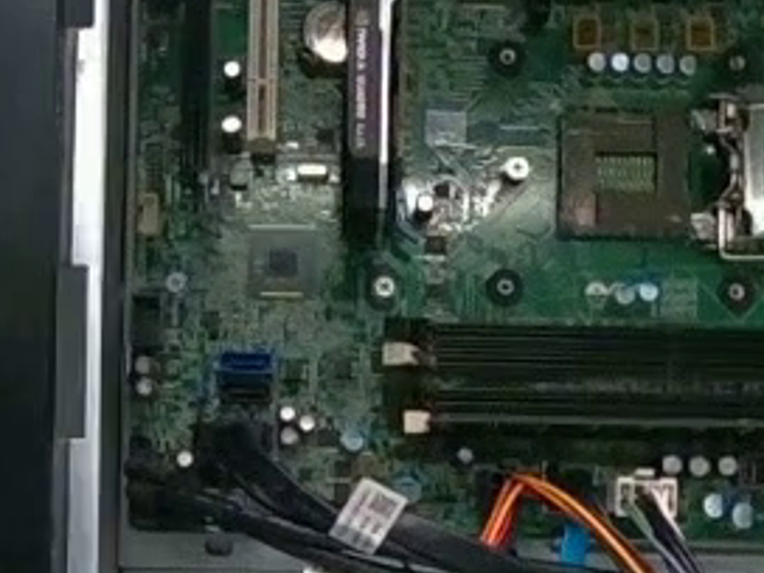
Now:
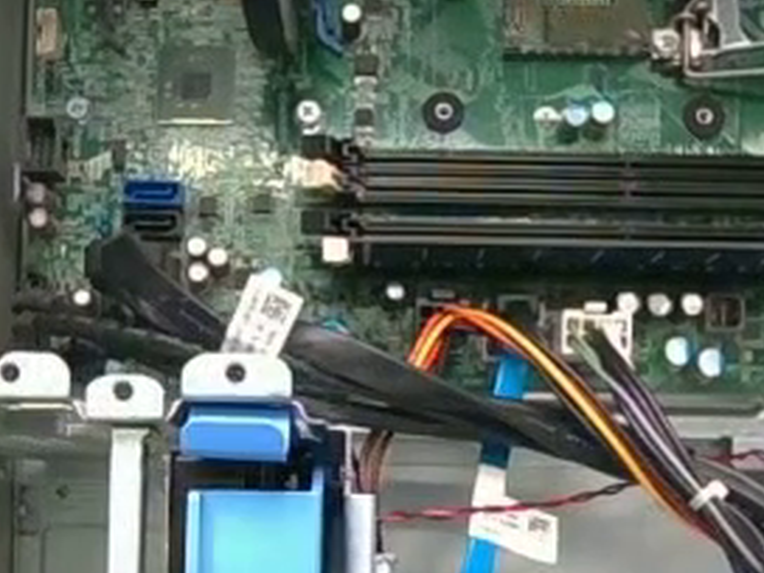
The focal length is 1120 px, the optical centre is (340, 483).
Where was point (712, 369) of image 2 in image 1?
[744, 521]
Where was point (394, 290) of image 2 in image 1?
[464, 453]
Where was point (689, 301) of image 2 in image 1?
[725, 463]
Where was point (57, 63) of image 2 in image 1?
[156, 239]
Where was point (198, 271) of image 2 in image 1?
[288, 434]
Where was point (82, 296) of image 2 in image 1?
[185, 458]
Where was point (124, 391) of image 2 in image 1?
out of view
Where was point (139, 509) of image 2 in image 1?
out of view
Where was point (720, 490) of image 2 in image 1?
out of view
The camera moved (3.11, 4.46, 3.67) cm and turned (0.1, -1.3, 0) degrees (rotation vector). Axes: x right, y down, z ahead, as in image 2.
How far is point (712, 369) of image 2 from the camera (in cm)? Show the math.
Match in image 1: (744, 521)
Lens distortion: small
Without the rotation = (744, 521) rotated by (-0.1, 1.3, 0) degrees = (773, 523)
Disparity in y = 523 - 369 = 154 px
Pixels from centre = 523 - 483 = 40 px
Depth = (focal length * move down - pixels from centre * move ahead) / disparity = (1120 * 4.46 - 40 * 3.67) / 154 = (4995.2 - 146.8) / 154 = 4848.4 / 154 = 31.5 cm
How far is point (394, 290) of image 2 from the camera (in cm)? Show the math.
Match in image 1: (464, 453)
Lens distortion: small
Without the rotation = (464, 453) rotated by (-0.1, 1.3, 0) degrees = (490, 455)
Disparity in y = 455 - 290 = 165 px
Pixels from centre = 455 - 483 = -28 px
Depth = (focal length * move down - pixels from centre * move ahead) / disparity = (1120 * 4.46 - (-28) * 3.67) / 165 = (4995.2 - (-102.76)) / 165 = 5097.96 / 165 = 30.9 cm
